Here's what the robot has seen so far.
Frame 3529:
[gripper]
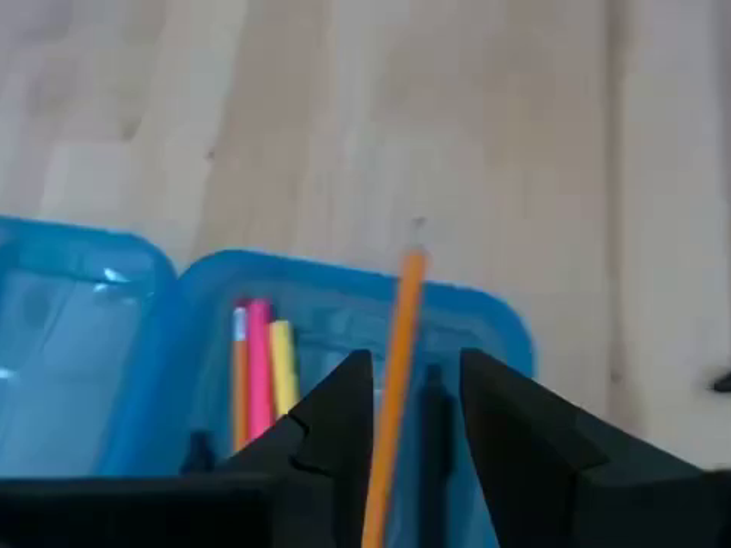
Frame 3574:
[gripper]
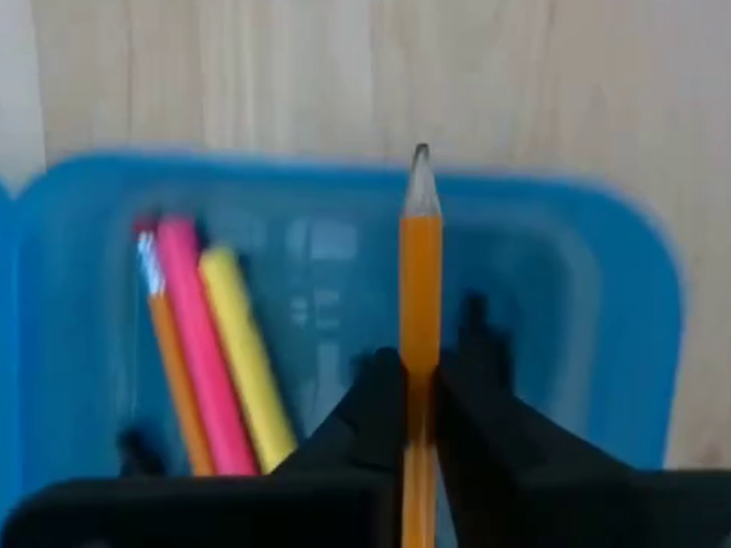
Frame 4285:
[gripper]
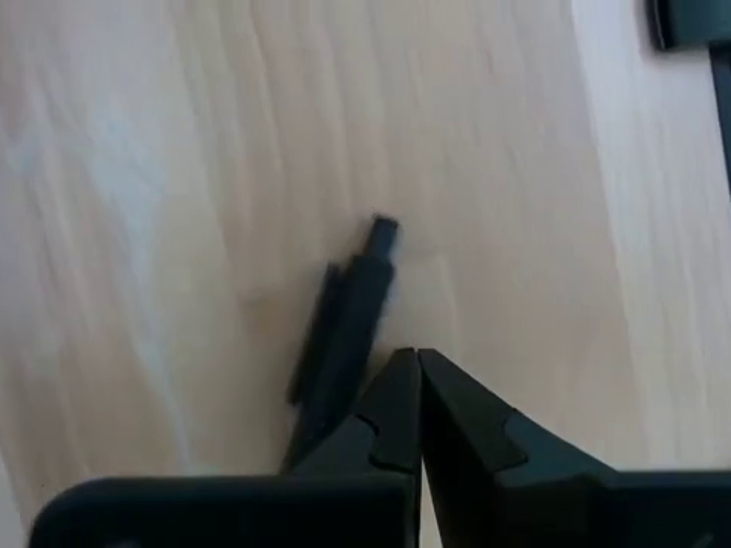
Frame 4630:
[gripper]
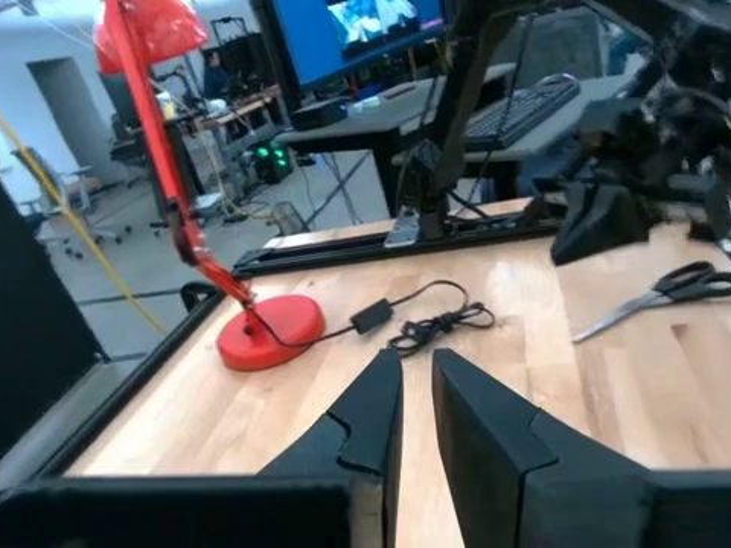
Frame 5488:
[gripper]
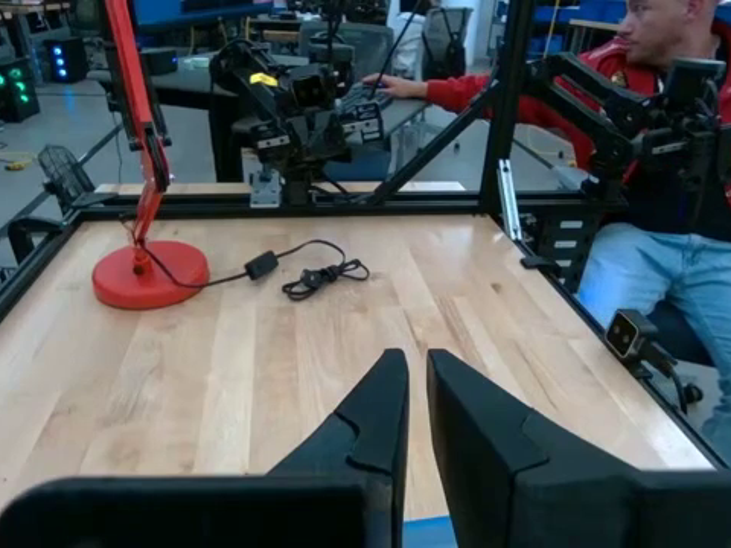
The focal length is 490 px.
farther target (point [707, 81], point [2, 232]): point [2, 232]
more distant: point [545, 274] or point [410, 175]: point [410, 175]
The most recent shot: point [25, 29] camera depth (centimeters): 507
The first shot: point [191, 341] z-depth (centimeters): 21
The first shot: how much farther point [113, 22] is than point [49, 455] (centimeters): 6
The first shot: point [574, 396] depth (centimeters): 19
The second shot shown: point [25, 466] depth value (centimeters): 13
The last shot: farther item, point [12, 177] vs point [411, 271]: point [12, 177]
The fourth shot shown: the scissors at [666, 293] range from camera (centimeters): 52
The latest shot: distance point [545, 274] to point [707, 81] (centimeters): 34
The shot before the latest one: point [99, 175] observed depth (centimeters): 575
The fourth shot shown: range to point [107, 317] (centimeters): 338
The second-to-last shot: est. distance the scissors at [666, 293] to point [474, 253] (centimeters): 27
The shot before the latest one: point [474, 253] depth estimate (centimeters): 74
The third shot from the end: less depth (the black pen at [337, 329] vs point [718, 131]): black pen at [337, 329]
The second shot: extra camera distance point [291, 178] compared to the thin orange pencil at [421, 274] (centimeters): 3
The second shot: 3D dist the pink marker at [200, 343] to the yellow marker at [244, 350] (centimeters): 1
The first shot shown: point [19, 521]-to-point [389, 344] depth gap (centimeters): 16
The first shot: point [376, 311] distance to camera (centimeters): 20
